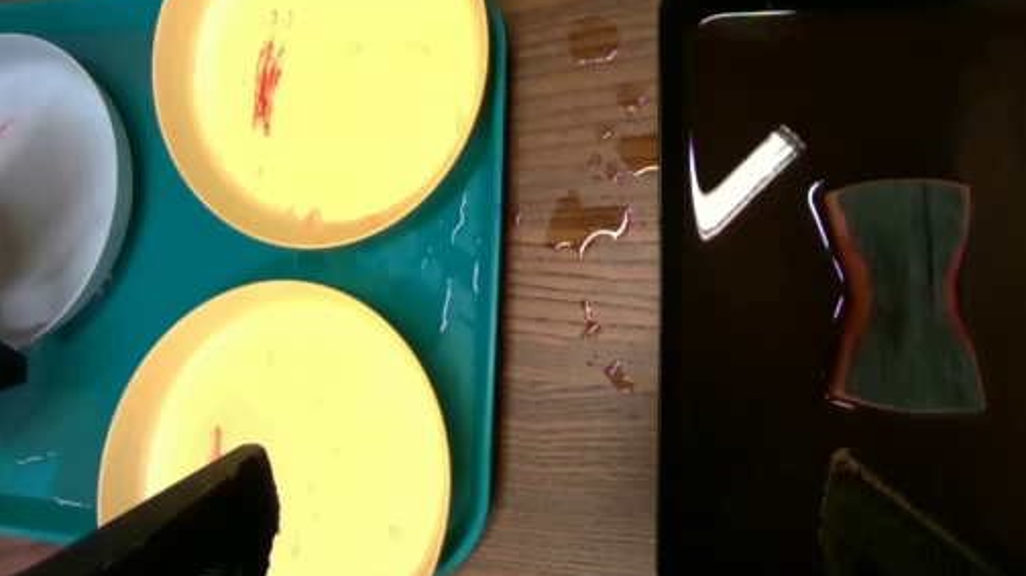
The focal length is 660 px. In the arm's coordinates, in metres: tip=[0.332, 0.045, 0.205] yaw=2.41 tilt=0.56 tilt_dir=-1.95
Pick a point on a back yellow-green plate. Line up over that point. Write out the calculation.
Back yellow-green plate: at (281, 369)
Going straight down, the gripper lands at: (645, 359)
Offset right in the picture ≈ -0.181 m
Offset up in the picture ≈ -0.009 m
Picture right, in the arm's axes = (cos(yaw), sin(yaw)) = (cos(2.41), sin(2.41)) = (-0.744, 0.668)
Picture up, in the arm's axes = (-sin(yaw), cos(yaw)) = (-0.668, -0.744)
Move = offset right × picture right + offset up × picture up = -0.181 × (-0.744, 0.668) + (-0.009) × (-0.668, -0.744) = (0.141, -0.114) m
Goal = tip + move = (0.332, 0.045) + (0.141, -0.114) = (0.473, -0.069) m
Length of the move = √(0.141² + (-0.114)²) = 0.181 m
Lined up to begin with (within 0.02 m)? 0.181 ≥ 0.02, so no
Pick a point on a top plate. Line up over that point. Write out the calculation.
Top plate: at (322, 39)
Going straight down, the gripper lands at: (645, 359)
Offset right in the picture ≈ -0.163 m
Offset up in the picture ≈ 0.161 m
Picture right, in the arm's axes = (cos(yaw), sin(yaw)) = (cos(2.41), sin(2.41)) = (-0.744, 0.668)
Picture up, in the arm's axes = (-sin(yaw), cos(yaw)) = (-0.668, -0.744)
Move = offset right × picture right + offset up × picture up = -0.163 × (-0.744, 0.668) + 0.161 × (-0.668, -0.744) = (0.014, -0.229) m
Goal = tip + move = (0.332, 0.045) + (0.014, -0.229) = (0.346, -0.184) m
Length of the move = √(0.014² + (-0.229)²) = 0.229 m
Lined up to begin with (within 0.02 m)? 0.229 ≥ 0.02, so no
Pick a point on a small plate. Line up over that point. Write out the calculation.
Small plate: at (15, 212)
Going straight down, the gripper lands at: (645, 359)
Offset right in the picture ≈ -0.371 m
Offset up in the picture ≈ 0.076 m
Picture right, in the arm's axes = (cos(yaw), sin(yaw)) = (cos(2.41), sin(2.41)) = (-0.744, 0.668)
Picture up, in the arm's axes = (-sin(yaw), cos(yaw)) = (-0.668, -0.744)
Move = offset right × picture right + offset up × picture up = -0.371 × (-0.744, 0.668) + 0.076 × (-0.668, -0.744) = (0.225, -0.304) m
Goal = tip + move = (0.332, 0.045) + (0.225, -0.304) = (0.557, -0.259) m
Length of the move = √(0.225² + (-0.304)²) = 0.378 m
Lined up to begin with (within 0.02 m)? 0.378 ≥ 0.02, so no
